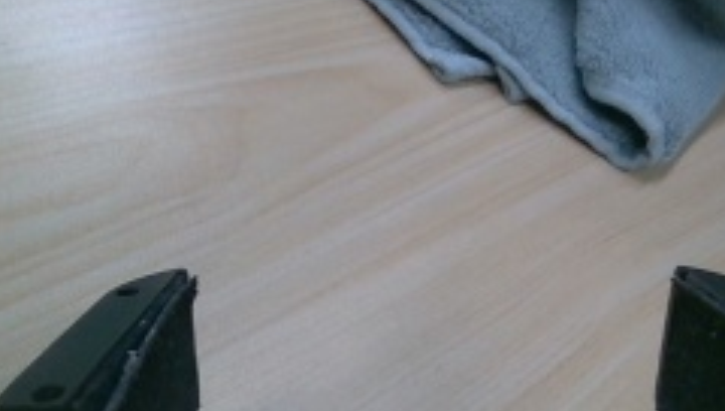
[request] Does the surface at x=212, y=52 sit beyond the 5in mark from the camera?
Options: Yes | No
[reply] Yes
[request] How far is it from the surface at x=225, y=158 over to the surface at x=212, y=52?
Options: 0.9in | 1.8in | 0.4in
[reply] 1.8in
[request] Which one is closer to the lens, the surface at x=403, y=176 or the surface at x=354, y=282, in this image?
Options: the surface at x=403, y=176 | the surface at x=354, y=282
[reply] the surface at x=354, y=282
